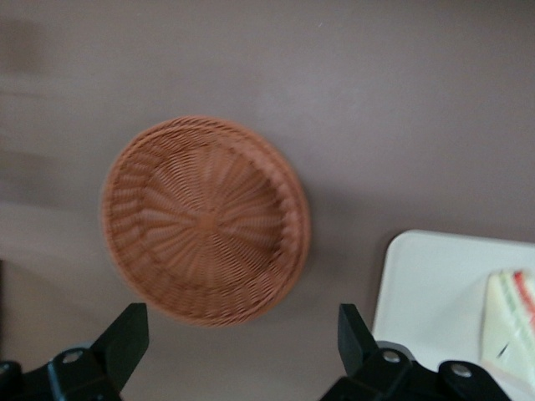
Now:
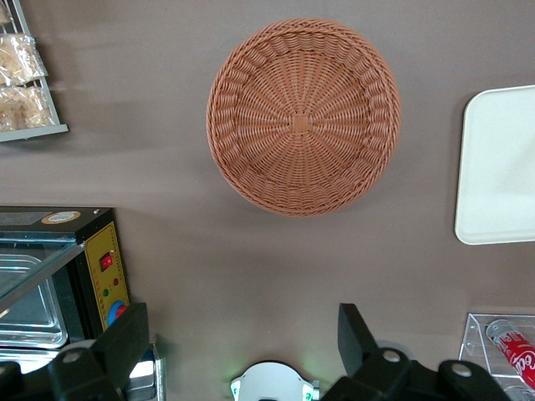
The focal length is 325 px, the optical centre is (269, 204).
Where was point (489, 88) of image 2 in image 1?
[415, 228]
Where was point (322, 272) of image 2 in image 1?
[213, 384]
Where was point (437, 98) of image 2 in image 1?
[360, 227]
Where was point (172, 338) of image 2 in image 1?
out of view
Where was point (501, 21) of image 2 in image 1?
[433, 164]
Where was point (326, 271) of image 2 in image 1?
[218, 384]
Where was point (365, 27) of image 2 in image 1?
[292, 137]
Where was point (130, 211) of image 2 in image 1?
[19, 268]
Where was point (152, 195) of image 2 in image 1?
[45, 256]
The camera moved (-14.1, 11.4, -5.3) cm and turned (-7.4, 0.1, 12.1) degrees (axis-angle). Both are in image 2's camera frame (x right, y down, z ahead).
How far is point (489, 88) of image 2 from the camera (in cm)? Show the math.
Same point in image 1: (415, 228)
Lens distortion: small
Without the rotation = (415, 228) rotated by (7.4, -0.1, -12.1) degrees = (412, 155)
Parallax in x = 412 - 489 = -77 px
Pixels from centre = 412 - 269 = 143 px
Depth = (focal length * move right - pixels from centre * move ahead) / parallax = (325 * (-14.1) - 143 * (-5.3)) / (-77) = (-4582.5 - (-757.9)) / (-77) = -3824.6 / (-77) = 49.7 cm
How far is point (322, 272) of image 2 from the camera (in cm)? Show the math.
Same point in image 1: (213, 384)
Lens distortion: small
Without the rotation = (213, 384) rotated by (7.4, -0.1, -12.1) degrees = (248, 340)
Parallax in x = 248 - 322 = -74 px
Pixels from centre = 248 - 269 = -21 px
Depth = (focal length * move right - pixels from centre * move ahead) / parallax = (325 * (-14.1) - (-21) * (-5.3)) / (-74) = (-4582.5 - 111.3) / (-74) = -4693.8 / (-74) = 63.4 cm
